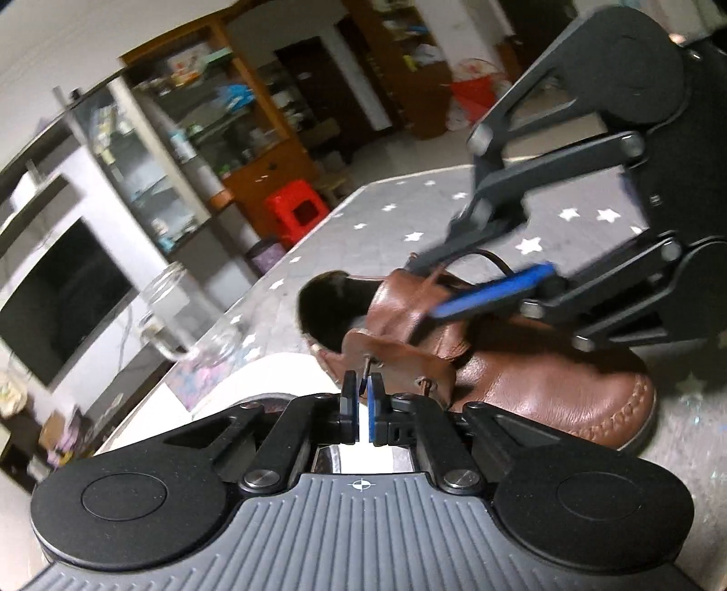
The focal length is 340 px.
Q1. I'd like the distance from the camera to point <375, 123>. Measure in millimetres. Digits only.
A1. 4470

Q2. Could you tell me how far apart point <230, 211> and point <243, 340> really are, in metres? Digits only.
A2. 1.985

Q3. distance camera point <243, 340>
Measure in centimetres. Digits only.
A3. 43.2

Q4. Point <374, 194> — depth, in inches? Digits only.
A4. 25.0

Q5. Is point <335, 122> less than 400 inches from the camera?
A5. Yes

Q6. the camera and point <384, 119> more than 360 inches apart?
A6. No

